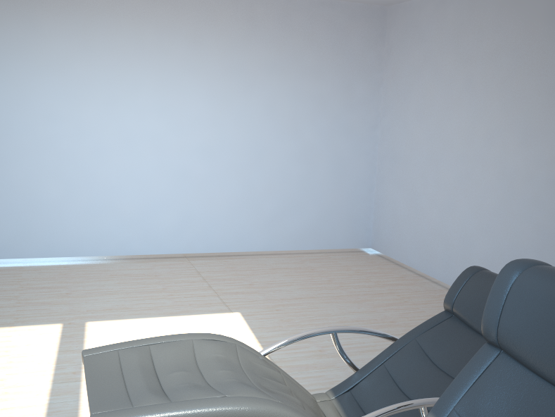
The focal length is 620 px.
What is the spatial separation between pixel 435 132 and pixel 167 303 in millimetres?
3204

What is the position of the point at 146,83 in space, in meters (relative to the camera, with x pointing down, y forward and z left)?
(-1.31, 6.48, 1.37)

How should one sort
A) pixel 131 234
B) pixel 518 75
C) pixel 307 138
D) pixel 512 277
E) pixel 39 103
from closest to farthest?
pixel 512 277 → pixel 518 75 → pixel 39 103 → pixel 131 234 → pixel 307 138

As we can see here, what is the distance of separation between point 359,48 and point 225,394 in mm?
5762

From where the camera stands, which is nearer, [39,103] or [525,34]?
[525,34]

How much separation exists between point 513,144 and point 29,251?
4.76 m

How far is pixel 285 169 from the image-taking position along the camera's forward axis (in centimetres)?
717

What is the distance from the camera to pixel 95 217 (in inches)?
257

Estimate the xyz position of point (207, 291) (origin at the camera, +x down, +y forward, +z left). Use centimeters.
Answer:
(76, 573, 64)

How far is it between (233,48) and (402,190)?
8.00 ft

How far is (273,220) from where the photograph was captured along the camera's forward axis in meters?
7.22

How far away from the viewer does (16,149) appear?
615 centimetres

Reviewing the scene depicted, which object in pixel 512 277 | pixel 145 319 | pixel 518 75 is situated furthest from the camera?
pixel 518 75

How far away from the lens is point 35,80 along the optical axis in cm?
611

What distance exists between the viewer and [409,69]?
6862mm

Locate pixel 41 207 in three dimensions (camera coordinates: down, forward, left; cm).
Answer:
(-1, 633, 240)

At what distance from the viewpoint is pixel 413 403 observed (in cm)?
227

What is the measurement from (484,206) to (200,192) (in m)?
2.97

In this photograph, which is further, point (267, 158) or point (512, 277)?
point (267, 158)

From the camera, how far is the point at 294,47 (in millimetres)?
6955

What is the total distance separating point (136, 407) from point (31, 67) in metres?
4.92

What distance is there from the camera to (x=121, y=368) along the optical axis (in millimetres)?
2398
